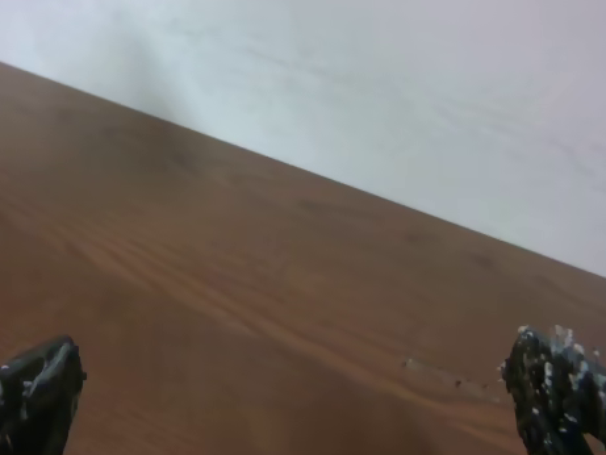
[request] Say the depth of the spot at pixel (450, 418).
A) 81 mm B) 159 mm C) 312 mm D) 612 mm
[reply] C
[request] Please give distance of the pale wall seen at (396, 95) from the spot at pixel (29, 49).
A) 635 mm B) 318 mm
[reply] A
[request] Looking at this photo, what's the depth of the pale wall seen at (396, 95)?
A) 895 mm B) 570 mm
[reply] B
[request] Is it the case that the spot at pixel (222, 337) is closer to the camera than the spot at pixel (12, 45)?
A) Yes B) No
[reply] A
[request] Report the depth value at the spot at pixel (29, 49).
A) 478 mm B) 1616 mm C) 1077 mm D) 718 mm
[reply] D
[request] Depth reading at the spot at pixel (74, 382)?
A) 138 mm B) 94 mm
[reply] B
